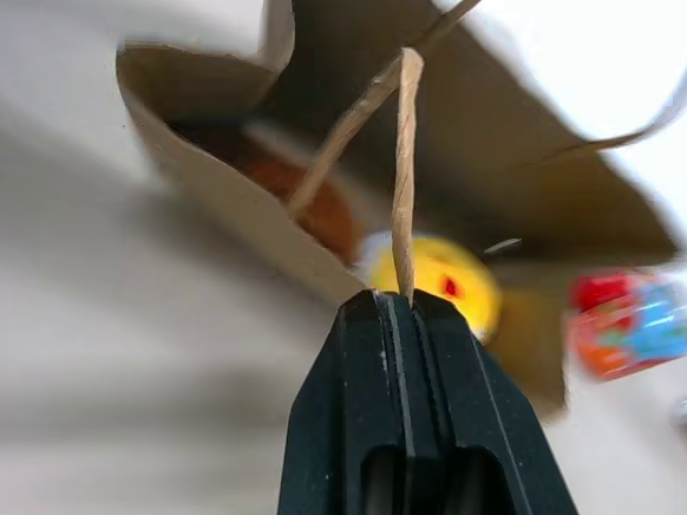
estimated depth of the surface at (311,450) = 6.0 cm
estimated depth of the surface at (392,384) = 6.4 cm
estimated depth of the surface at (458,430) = 5.8 cm
